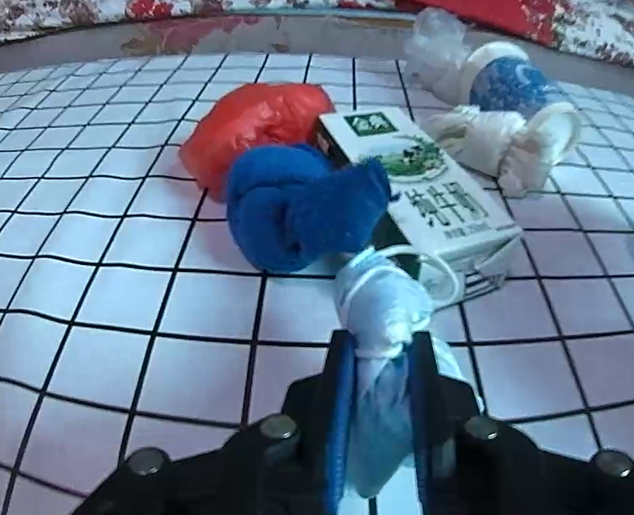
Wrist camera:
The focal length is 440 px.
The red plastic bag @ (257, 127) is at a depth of 0.217 metres.
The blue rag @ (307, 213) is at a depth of 0.159 metres.
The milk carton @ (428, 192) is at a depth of 0.188 metres.
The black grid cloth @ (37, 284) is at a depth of 0.195 metres.
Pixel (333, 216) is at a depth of 0.152 metres.
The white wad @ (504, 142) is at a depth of 0.238 metres.
